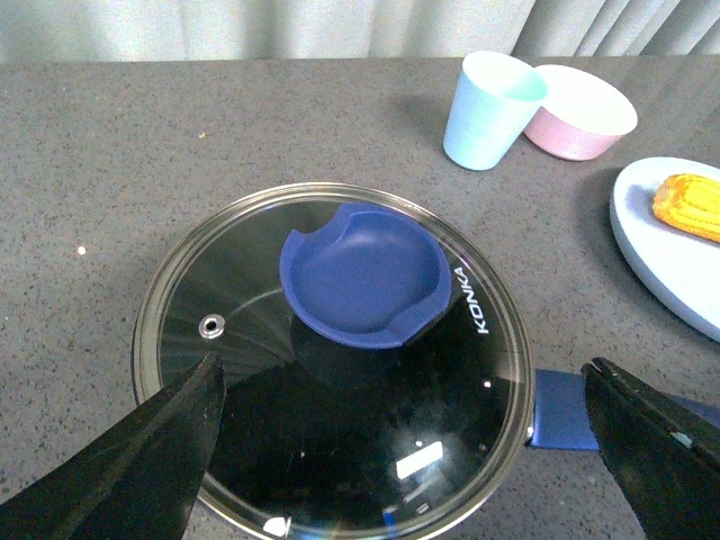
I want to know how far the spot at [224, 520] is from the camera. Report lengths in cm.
Around 14.5 cm.
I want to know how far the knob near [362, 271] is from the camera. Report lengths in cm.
Around 16.7 cm.
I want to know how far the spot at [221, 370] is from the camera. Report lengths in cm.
Around 10.0 cm.
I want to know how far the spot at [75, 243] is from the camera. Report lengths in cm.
Around 28.9 cm.
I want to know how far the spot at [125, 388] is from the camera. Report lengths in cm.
Around 24.0 cm.
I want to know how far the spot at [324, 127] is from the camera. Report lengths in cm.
Around 41.6 cm.
